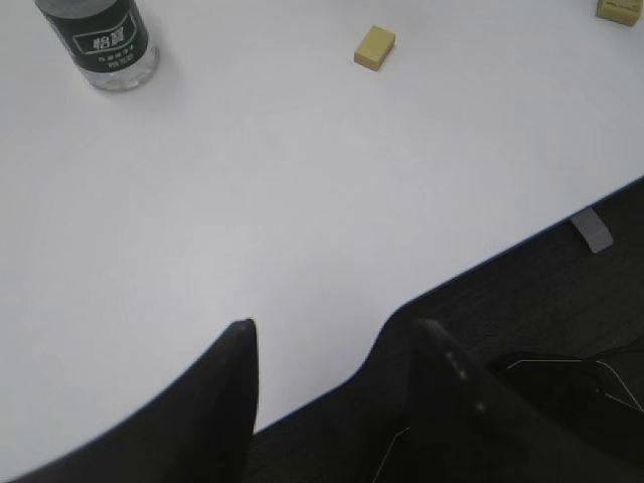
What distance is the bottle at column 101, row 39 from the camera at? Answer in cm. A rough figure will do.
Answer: Somewhere near 32 centimetres.
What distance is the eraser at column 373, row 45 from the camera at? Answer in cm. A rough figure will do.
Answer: Somewhere near 39 centimetres.
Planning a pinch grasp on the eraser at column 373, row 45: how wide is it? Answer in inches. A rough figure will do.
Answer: About 1 inch.
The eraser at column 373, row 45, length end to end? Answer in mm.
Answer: Somewhere around 34 millimetres.
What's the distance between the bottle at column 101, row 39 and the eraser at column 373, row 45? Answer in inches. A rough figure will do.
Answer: Straight line: 8 inches.
